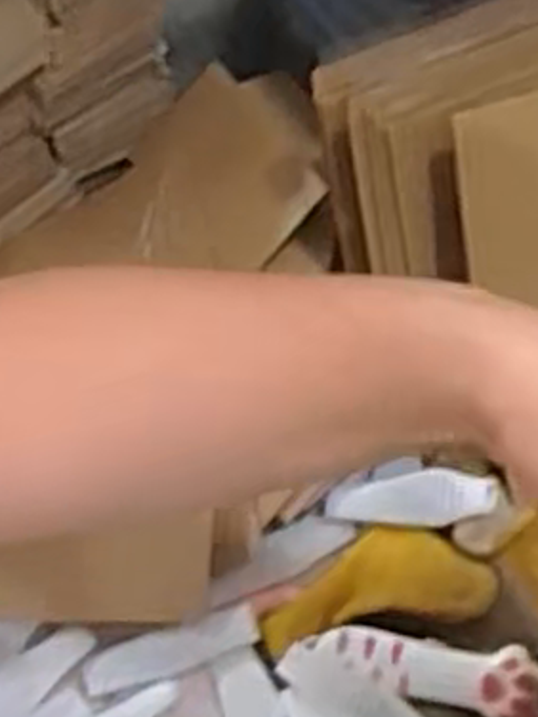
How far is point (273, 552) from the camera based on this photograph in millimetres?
670

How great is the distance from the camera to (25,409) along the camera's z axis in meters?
0.415

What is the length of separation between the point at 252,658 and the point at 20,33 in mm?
337

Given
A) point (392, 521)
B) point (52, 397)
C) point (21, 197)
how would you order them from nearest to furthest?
point (52, 397)
point (392, 521)
point (21, 197)

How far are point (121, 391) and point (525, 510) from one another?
1.015 ft

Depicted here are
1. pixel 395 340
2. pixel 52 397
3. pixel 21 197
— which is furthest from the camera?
pixel 21 197

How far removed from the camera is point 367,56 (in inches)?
23.12

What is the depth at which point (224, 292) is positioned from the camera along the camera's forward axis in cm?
39.9

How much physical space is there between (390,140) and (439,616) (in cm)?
22.9

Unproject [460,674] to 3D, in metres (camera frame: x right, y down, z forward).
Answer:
(0.089, 0.145, 0.603)

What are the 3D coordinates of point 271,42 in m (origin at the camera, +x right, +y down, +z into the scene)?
(0.002, -0.189, 0.757)

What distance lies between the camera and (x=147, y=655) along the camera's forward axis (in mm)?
645

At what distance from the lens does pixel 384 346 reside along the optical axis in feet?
1.222

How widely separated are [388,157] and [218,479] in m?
0.238

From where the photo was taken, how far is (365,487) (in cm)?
66.3

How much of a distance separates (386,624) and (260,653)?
0.063 meters

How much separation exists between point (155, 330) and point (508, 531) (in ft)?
0.963

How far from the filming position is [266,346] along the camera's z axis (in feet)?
1.272

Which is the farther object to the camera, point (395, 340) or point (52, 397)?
point (52, 397)

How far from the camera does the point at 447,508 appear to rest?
638 mm

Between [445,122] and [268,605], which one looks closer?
[445,122]

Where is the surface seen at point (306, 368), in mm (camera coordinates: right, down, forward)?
(11, 3, 383)
